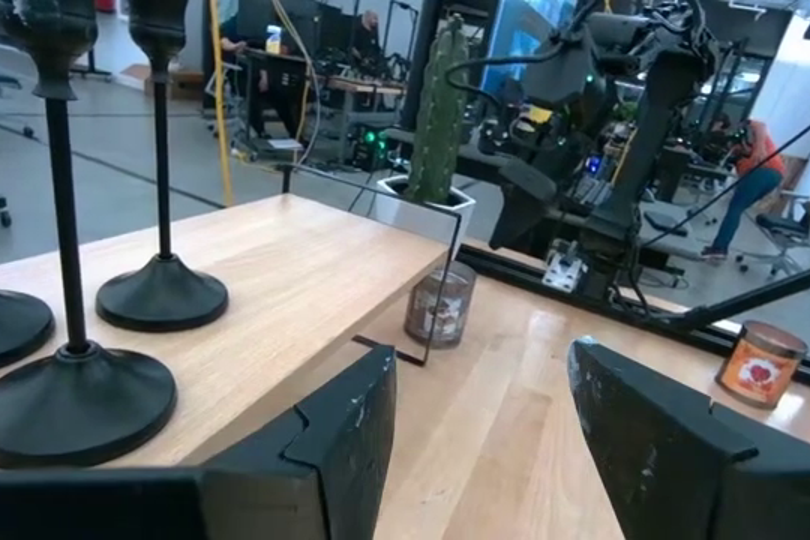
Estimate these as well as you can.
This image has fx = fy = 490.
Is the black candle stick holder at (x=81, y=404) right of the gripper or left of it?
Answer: left
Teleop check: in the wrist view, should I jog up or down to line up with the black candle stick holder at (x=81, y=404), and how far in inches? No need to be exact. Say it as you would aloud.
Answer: two inches down
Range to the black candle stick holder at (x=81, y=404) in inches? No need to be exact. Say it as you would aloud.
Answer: seven inches
